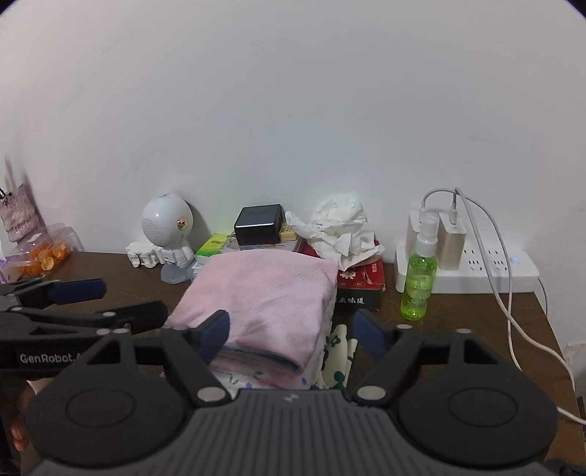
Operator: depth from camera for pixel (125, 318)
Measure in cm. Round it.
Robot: 12
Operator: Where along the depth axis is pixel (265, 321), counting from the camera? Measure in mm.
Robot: 180
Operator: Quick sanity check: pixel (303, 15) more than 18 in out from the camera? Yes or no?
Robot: no
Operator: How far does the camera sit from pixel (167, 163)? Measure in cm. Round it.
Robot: 38
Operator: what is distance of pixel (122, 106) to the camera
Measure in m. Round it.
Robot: 0.33
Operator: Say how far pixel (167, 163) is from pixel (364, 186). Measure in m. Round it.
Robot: 0.29
